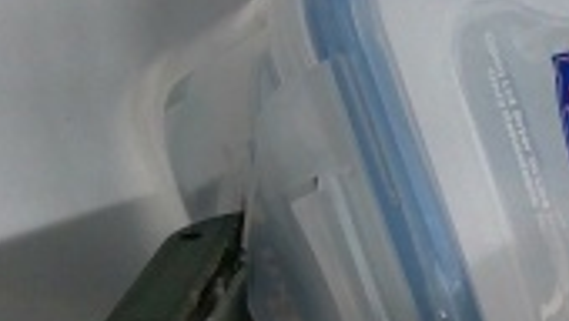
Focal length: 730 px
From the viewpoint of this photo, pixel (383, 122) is 7.7 centimeters away.
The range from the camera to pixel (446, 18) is 9.1 centimeters.
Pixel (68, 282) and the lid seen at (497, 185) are 6.1 centimeters apart.
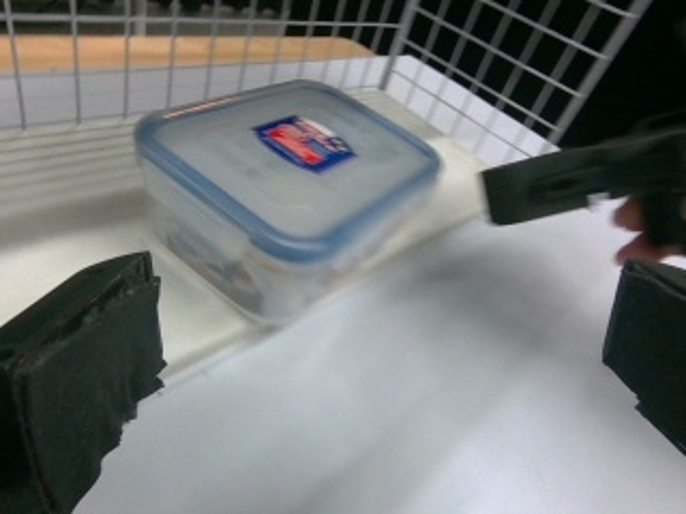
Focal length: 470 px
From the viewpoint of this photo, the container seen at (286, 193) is 17.2 centimeters away.
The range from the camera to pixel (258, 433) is 16.9 centimeters.
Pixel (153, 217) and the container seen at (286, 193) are 6.3 centimeters apart.
